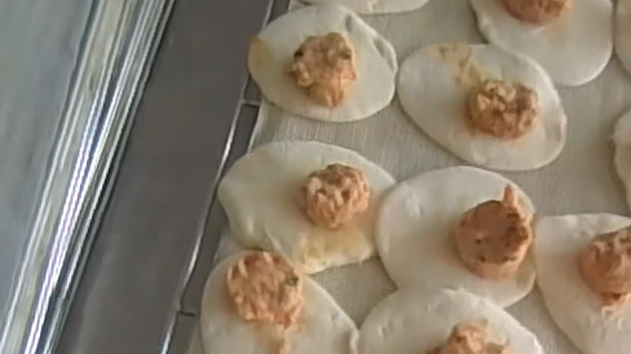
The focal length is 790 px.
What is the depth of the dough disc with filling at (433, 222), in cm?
45.5
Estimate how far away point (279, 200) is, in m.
0.46
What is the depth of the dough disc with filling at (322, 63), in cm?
51.5
